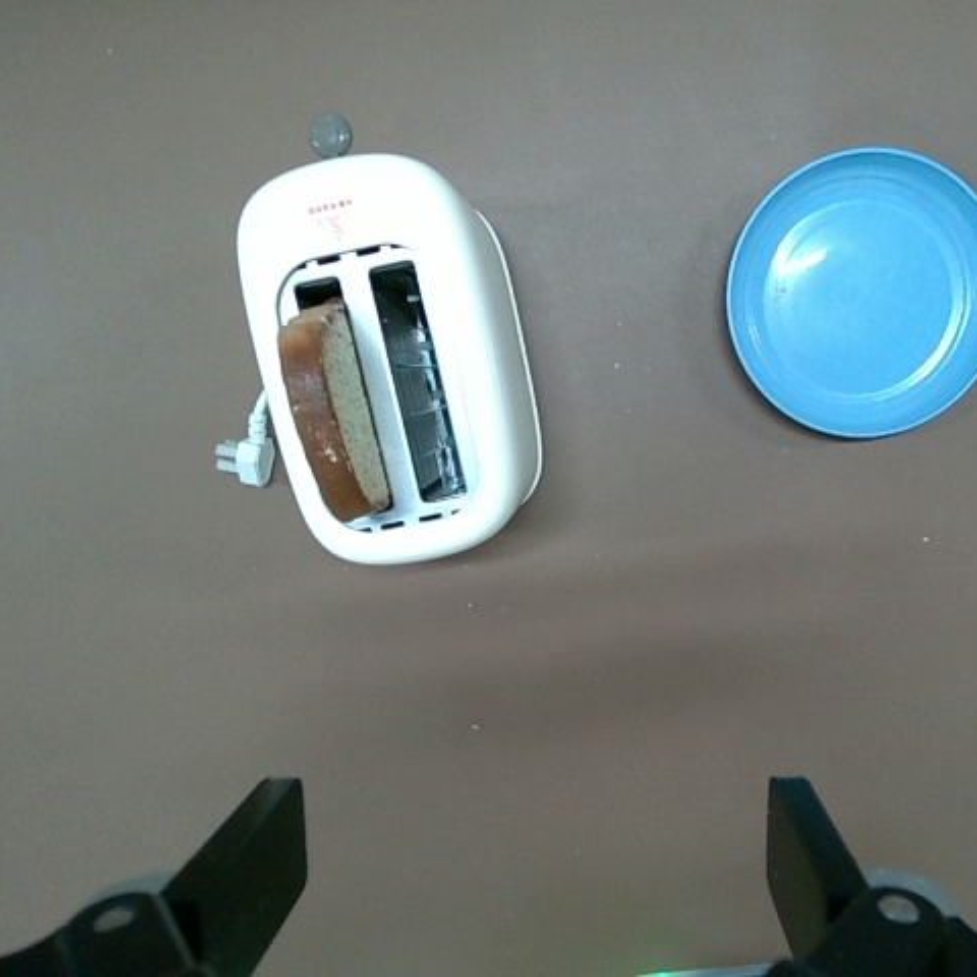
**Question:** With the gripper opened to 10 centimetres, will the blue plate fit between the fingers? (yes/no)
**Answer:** no

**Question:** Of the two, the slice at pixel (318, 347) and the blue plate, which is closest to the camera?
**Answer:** slice

